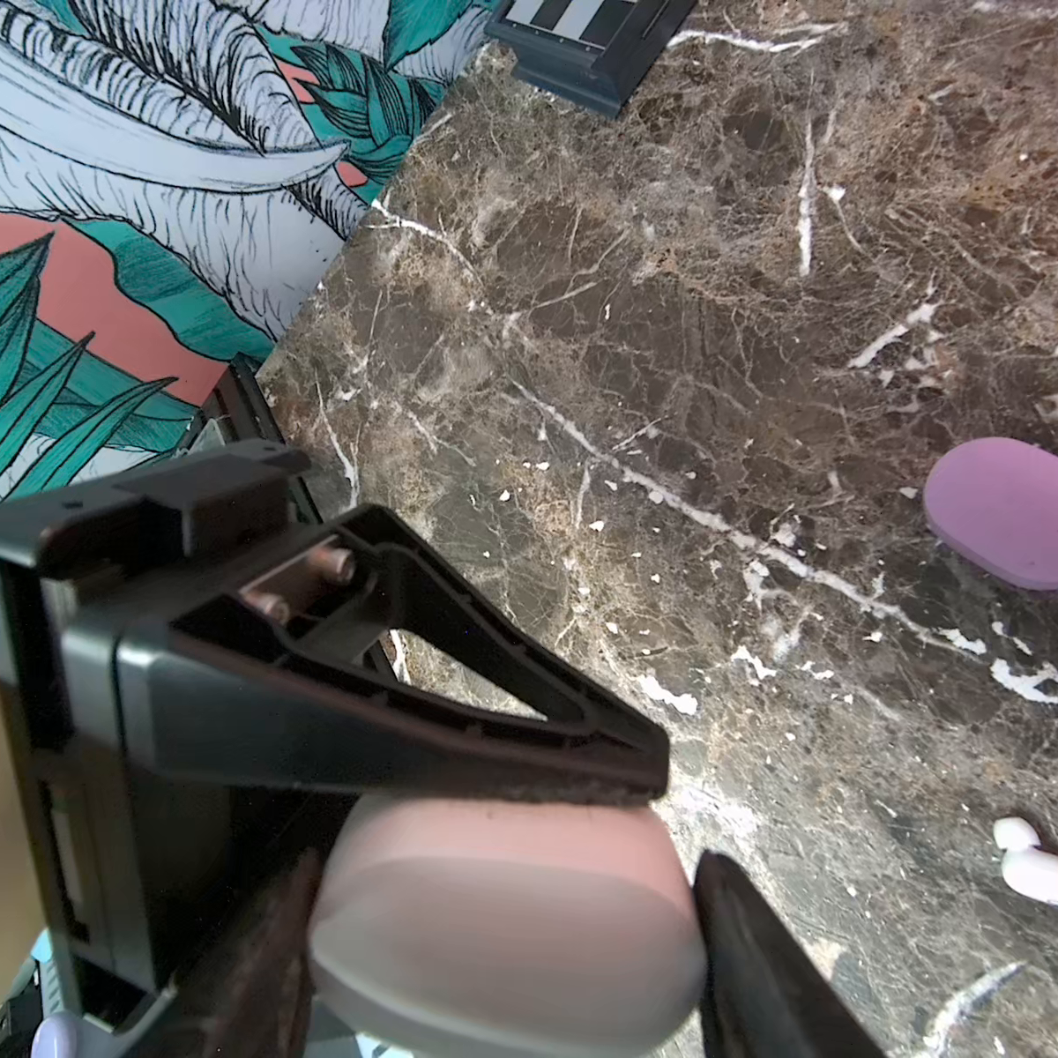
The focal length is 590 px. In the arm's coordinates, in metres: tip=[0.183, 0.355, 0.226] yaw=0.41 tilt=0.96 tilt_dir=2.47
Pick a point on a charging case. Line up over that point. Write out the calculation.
Charging case: at (502, 915)
Going straight down, the gripper lands at: (492, 889)
Gap right in the picture: about 0.007 m
Gap up in the picture: about -0.002 m
Picture right, in the arm's axes = (cos(yaw), sin(yaw)) = (cos(0.41), sin(0.41)) = (0.917, 0.399)
Picture up, in the arm's axes = (-sin(yaw), cos(yaw)) = (-0.399, 0.917)
Move = gap right * picture right + gap up * picture up = 0.007 * (0.917, 0.399) + (-0.002) * (-0.399, 0.917) = (0.007, 0.001) m
Goal = tip + move = (0.183, 0.355) + (0.007, 0.001) = (0.190, 0.356) m
Length of the move = sqrt(0.007^2 + 0.001^2) = 0.007 m
Lined up before moving (within 0.02 m)? 0.007 < 0.02, so yes
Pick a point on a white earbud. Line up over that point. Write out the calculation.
White earbud: at (1041, 871)
Going straight down, the gripper lands at: (492, 889)
Gap right in the picture: about 0.089 m
Gap up in the picture: about -0.014 m (as if seen from straight overhead; perspective puts the point's pixel above the landing spot)
Picture right, in the arm's axes = (cos(yaw), sin(yaw)) = (cos(0.41), sin(0.41)) = (0.917, 0.399)
Picture up, in the arm's axes = (-sin(yaw), cos(yaw)) = (-0.399, 0.917)
Move = gap right * picture right + gap up * picture up = 0.089 * (0.917, 0.399) + (-0.014) * (-0.399, 0.917) = (0.087, 0.023) m
Goal = tip + move = (0.183, 0.355) + (0.087, 0.023) = (0.270, 0.378) m
Length of the move = sqrt(0.087^2 + 0.023^2) = 0.090 m
Lined up before moving (within 0.02 m)? 0.090 >= 0.02, so no
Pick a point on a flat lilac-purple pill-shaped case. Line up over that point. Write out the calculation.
Flat lilac-purple pill-shaped case: at (1024, 523)
Going straight down, the gripper lands at: (492, 889)
Gap right in the picture: about 0.107 m
Gap up in the picture: about 0.094 m
Picture right, in the arm's axes = (cos(yaw), sin(yaw)) = (cos(0.41), sin(0.41)) = (0.917, 0.399)
Picture up, in the arm's axes = (-sin(yaw), cos(yaw)) = (-0.399, 0.917)
Move = gap right * picture right + gap up * picture up = 0.107 * (0.917, 0.399) + 0.094 * (-0.399, 0.917) = (0.061, 0.129) m
Goal = tip + move = (0.183, 0.355) + (0.061, 0.129) = (0.244, 0.484) m
Length of the move = sqrt(0.061^2 + 0.129^2) = 0.143 m
Lined up before moving (within 0.02 m)? 0.143 >= 0.02, so no
